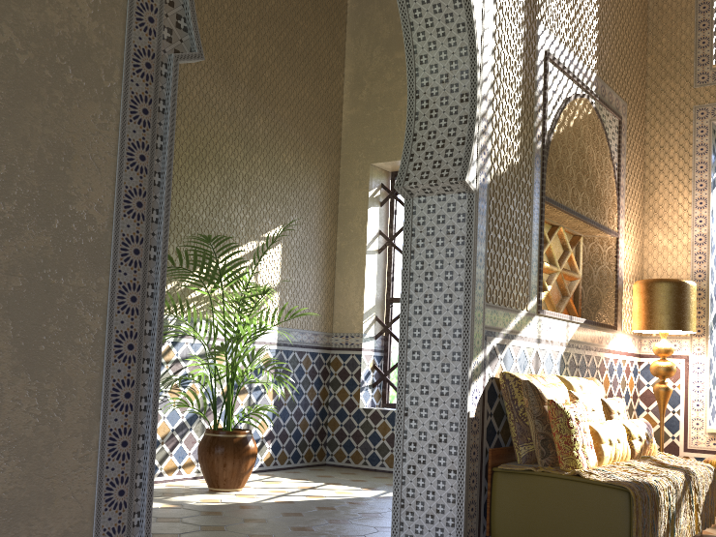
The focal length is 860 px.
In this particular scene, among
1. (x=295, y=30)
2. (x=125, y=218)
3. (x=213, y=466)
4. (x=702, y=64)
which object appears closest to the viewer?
(x=125, y=218)

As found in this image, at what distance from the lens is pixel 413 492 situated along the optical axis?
287 inches

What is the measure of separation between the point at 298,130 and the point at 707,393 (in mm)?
7153

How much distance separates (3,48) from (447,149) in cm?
438

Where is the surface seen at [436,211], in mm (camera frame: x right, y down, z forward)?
(689, -496, 7514)

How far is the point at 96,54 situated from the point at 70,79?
0.21 metres

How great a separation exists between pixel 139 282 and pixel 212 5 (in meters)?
8.74

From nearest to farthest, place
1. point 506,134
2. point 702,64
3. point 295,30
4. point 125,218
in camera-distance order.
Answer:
1. point 125,218
2. point 506,134
3. point 702,64
4. point 295,30

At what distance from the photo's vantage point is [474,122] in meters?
7.36

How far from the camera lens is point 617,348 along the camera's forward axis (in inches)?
413

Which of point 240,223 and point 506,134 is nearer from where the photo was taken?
point 506,134

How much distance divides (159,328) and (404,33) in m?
4.42

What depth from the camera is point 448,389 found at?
722cm

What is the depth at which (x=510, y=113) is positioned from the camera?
8018mm

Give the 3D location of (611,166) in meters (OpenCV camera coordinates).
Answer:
(3.05, -1.22, 10.38)

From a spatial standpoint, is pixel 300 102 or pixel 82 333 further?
pixel 300 102

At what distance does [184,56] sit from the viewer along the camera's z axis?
4551 millimetres

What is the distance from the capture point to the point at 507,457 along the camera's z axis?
24.9 feet

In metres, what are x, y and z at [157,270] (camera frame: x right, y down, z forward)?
(-1.02, 0.01, 4.36)

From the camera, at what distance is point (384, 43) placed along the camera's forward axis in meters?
14.3

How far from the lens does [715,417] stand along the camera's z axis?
1106 centimetres

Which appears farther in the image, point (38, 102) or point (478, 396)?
point (478, 396)

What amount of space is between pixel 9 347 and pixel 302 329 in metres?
9.90
